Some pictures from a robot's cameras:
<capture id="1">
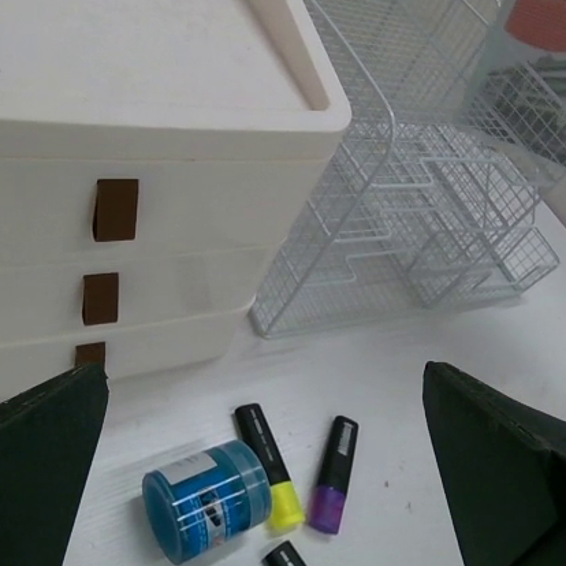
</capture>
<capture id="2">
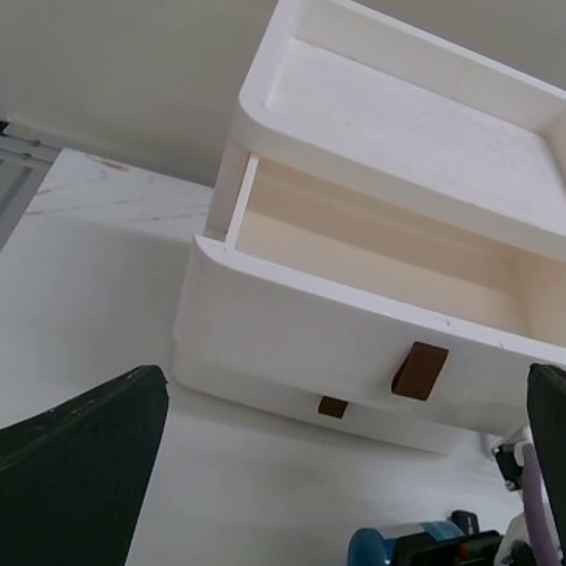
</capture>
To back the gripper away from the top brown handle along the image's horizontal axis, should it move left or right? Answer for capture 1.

Right.

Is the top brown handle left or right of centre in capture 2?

Right.

